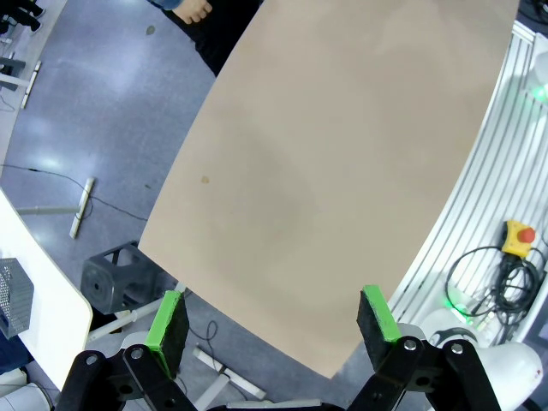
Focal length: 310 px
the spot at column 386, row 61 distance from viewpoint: 59.9 cm.
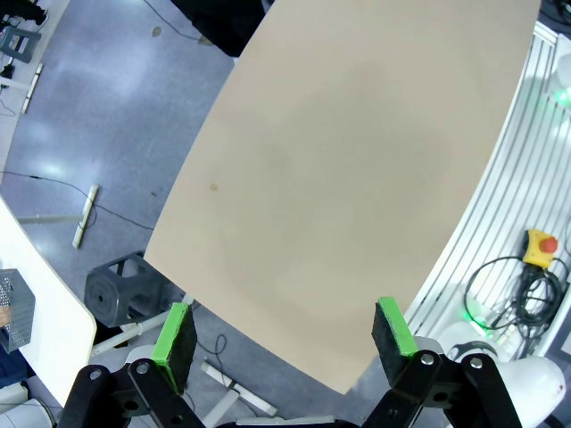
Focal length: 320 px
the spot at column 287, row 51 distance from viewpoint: 66.5 cm.
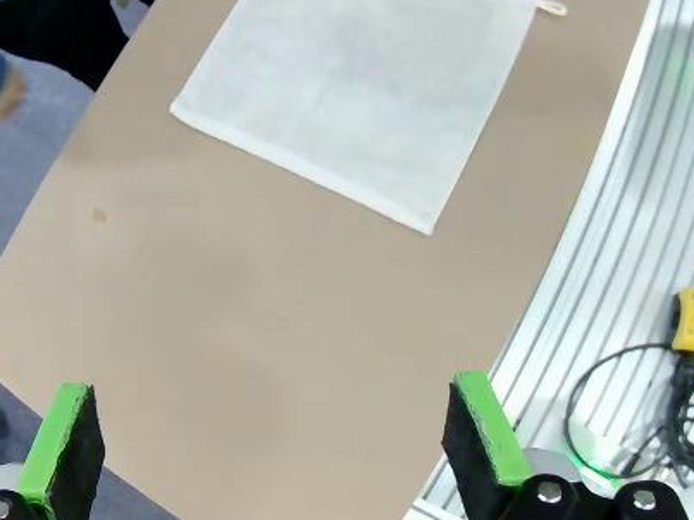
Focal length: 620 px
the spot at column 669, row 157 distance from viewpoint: 82.2 cm.
